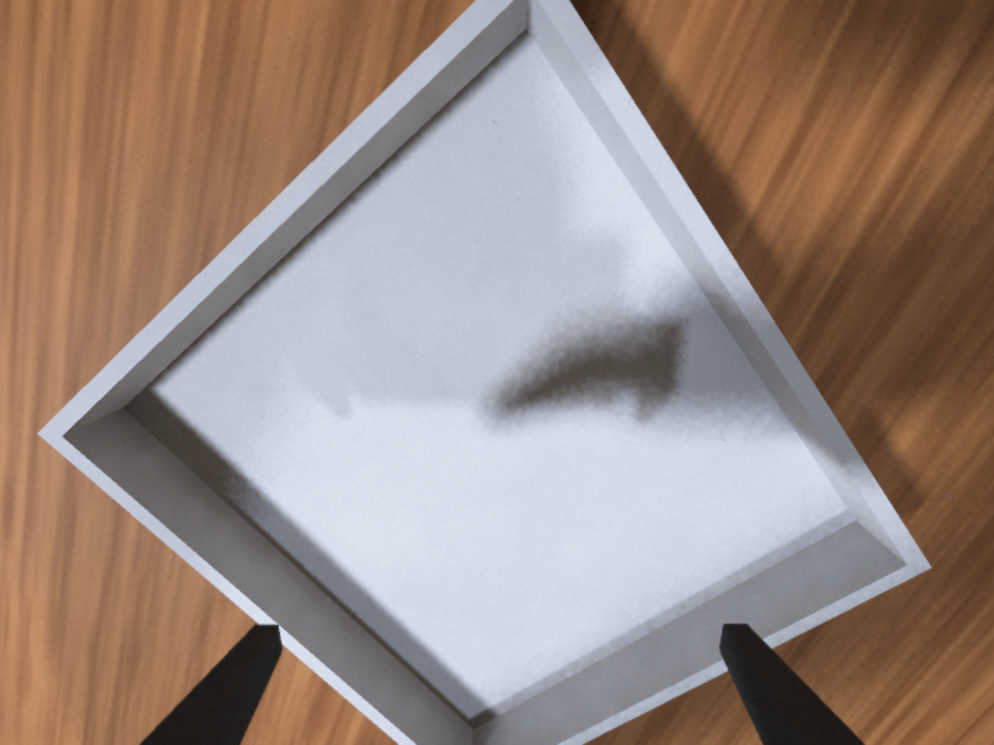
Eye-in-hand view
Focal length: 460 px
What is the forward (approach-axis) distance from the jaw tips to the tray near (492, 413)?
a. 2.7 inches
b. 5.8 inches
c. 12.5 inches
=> a
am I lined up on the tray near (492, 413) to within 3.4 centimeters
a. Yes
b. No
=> a
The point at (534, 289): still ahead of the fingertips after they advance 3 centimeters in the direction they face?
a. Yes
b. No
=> a
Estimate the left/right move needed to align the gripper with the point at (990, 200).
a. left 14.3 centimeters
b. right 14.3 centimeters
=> b
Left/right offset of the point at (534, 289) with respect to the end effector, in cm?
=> Right 1.1 centimeters.
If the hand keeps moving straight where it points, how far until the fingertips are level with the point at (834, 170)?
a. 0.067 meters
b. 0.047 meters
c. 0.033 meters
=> a
